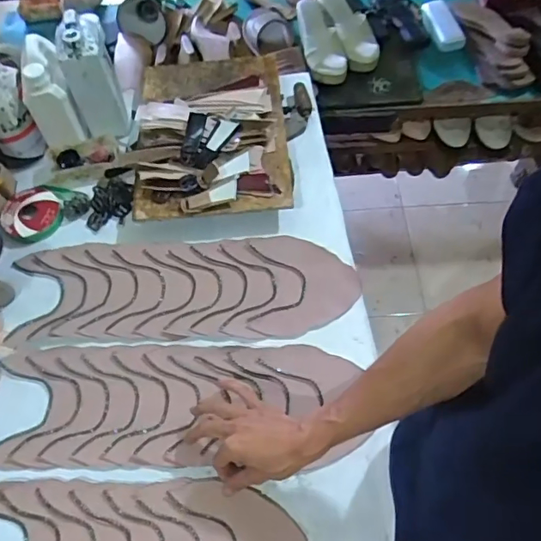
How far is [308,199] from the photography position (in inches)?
34.27

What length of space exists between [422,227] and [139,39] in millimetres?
1083

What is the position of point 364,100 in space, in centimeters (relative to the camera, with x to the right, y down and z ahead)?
(21.7, -39.5, 119.3)

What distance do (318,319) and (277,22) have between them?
83.8cm

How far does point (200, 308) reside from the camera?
78.2cm

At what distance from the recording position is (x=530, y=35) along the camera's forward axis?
3.843 ft

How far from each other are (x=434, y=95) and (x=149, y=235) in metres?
0.77

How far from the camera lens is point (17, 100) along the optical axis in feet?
2.72

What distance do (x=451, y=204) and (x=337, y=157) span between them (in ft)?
1.78

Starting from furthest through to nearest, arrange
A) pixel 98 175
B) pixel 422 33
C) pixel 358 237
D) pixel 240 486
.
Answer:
pixel 358 237 > pixel 422 33 > pixel 98 175 > pixel 240 486

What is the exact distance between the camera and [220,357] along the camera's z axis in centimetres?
74.0

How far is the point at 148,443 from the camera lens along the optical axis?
26.97 inches

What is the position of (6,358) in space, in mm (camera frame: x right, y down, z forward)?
(-393, 131, 749)

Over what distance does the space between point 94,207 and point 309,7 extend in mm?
727

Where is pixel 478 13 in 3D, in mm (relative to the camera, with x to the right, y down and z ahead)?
(507, -628, 1265)

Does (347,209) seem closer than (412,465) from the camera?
No

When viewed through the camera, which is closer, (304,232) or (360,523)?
(360,523)

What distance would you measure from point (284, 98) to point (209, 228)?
1.165ft

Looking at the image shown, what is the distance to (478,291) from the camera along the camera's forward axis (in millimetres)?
458

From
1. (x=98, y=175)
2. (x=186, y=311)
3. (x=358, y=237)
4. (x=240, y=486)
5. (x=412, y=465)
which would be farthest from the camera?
(x=358, y=237)

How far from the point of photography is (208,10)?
138.6 cm

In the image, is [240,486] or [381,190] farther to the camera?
[381,190]

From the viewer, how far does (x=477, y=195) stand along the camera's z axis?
5.945 ft
